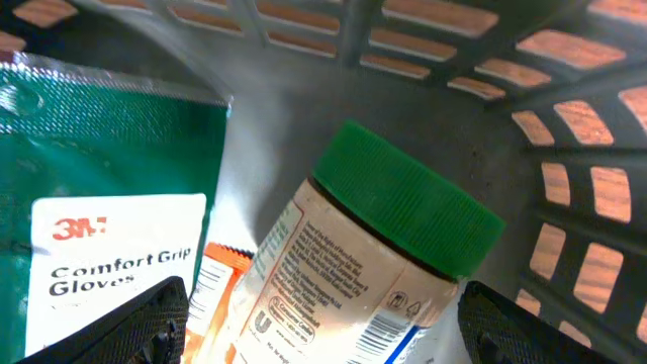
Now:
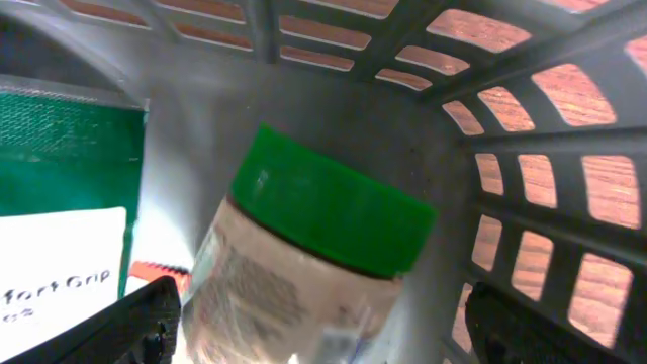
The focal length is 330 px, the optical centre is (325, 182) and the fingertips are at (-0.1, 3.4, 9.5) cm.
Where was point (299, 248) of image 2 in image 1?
[369, 233]
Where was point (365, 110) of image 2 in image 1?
[432, 115]
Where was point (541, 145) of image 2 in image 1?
[619, 159]
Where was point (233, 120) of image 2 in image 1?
[307, 118]
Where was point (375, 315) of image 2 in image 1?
[430, 310]
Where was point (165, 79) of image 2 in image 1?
[249, 78]
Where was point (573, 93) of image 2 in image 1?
out of view
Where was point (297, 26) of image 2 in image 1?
[386, 38]
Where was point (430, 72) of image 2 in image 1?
[506, 83]
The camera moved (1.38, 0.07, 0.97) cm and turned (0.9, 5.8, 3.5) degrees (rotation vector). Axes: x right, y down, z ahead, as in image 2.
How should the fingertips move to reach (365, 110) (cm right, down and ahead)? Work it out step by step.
In image 1: (432, 115)
Lens distortion: small
Corrected for the turn = (432, 115) rotated by (-0.9, -5.8, -3.5) degrees = (392, 117)
Parallax in x = 392 - 365 = 27 px
Pixels from centre = 392 - 325 = 67 px
Depth = (focal length * move right - pixels from centre * move ahead) / parallax = (330 * 1.38 - 67 * 0.97) / 27 = (455.4 - 64.99) / 27 = 390.41 / 27 = 14.5 cm
Right of the camera = (x - centre x) * depth / focal length = (365 - 325) * 14.5 / 330 = 1.8 cm
Down from the camera = (y - centre y) * depth / focal length = (110 - 182) * 14.5 / 330 = -3.2 cm
Offset = (right, down, depth) - fingertips = (1.8, -3.2, 14.5) - (-0.1, 3.4, 9.5) = (1.9, -6.6, 5.0) cm
Between the fingers? no
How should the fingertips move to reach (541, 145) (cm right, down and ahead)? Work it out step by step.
In image 1: (619, 159)
Lens distortion: small, but the shift is too small to rely on once the turn is undone
Estimated depth ~ 10.1 cm
Right of the camera = (x - centre x) * depth / focal length = (541 - 325) * 10.1 / 330 = 6.6 cm
Down from the camera = (y - centre y) * depth / focal length = (145 - 182) * 10.1 / 330 = -1.1 cm
Offset = (right, down, depth) - fingertips = (6.6, -1.1, 10.1) - (-0.1, 3.4, 9.5) = (6.7, -4.5, 0.6) cm
Between the fingers? no
